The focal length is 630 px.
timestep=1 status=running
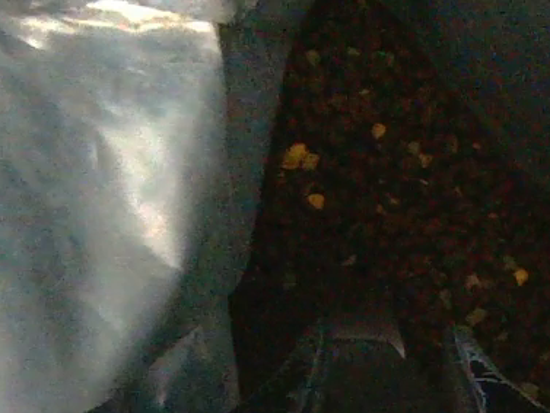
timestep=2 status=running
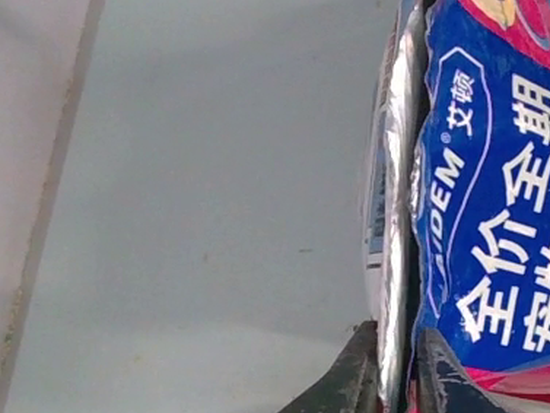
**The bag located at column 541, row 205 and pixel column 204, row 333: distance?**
approx. 33.9 centimeters

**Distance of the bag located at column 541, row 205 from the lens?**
approx. 18.2 centimeters

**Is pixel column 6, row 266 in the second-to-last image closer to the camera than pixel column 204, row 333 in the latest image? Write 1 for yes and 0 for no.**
1

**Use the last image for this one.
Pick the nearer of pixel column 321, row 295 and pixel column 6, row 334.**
pixel column 321, row 295

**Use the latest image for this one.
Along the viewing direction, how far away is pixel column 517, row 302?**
approx. 17.9 centimeters

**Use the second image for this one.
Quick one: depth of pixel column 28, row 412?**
approx. 53.3 centimeters

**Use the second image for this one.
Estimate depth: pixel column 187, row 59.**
approx. 55.7 centimeters

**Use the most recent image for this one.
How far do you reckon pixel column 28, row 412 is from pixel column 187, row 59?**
approx. 31.2 centimeters

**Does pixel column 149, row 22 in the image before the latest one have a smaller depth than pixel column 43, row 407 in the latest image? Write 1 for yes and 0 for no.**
1

